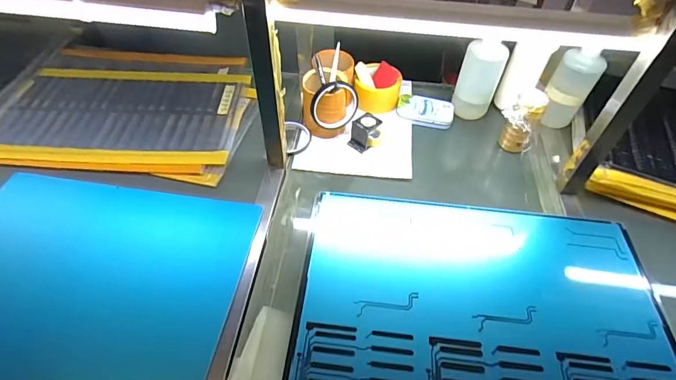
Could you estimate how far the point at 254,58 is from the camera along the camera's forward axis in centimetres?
52.2

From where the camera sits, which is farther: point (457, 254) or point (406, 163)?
point (406, 163)

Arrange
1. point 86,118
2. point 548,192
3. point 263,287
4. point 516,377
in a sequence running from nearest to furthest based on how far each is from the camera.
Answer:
point 516,377 → point 263,287 → point 548,192 → point 86,118

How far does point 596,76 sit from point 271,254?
2.143 feet

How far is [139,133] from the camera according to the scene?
2.418 feet

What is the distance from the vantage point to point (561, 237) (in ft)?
2.015

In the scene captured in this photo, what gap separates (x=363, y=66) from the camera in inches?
30.33

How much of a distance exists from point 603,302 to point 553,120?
0.410 meters

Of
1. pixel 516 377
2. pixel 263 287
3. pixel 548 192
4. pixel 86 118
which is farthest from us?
pixel 86 118

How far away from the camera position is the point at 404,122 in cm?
76.9

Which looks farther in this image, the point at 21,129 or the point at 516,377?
the point at 21,129

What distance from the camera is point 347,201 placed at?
0.644 m

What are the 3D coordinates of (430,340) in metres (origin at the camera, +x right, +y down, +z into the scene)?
(0.118, 0.194, 0.498)

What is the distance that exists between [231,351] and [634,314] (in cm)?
54.5

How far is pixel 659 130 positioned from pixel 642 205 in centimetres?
22.0

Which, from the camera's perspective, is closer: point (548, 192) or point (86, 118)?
point (548, 192)

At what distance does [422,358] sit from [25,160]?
0.731 meters

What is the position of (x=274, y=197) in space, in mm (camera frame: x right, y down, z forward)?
(-106, 13, 649)

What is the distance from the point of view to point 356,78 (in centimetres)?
78.0

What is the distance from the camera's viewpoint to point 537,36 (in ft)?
2.334

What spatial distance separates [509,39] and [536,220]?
347 mm

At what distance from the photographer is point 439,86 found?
0.896 metres

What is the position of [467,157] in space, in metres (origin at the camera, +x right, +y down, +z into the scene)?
(0.290, -0.072, 0.869)
